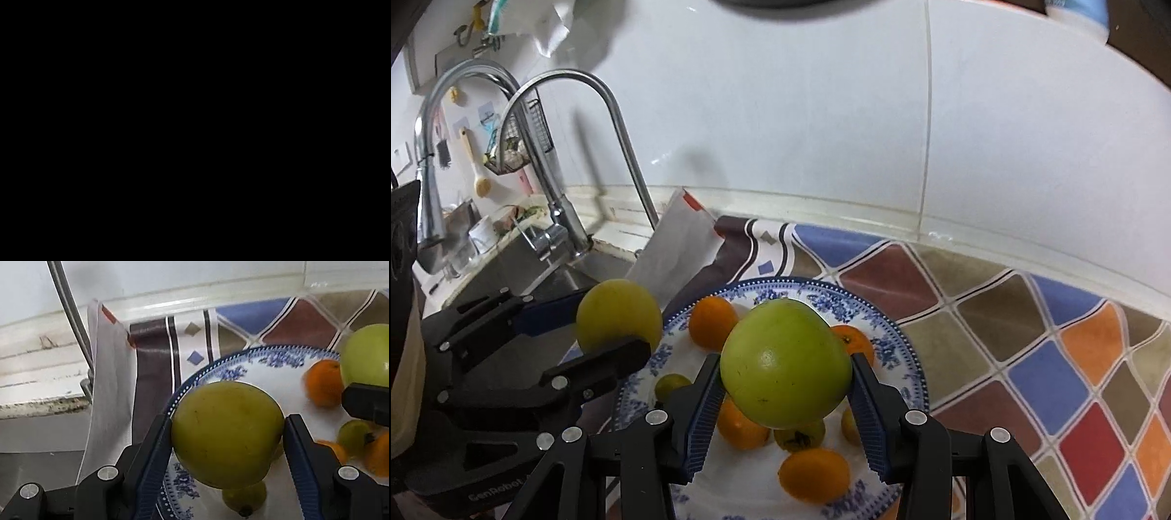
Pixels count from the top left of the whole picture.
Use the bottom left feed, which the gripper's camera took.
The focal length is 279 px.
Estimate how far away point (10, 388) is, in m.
0.26
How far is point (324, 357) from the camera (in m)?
0.26
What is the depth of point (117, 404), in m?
0.21
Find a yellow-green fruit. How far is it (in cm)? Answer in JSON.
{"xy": [226, 434], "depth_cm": 9.4}
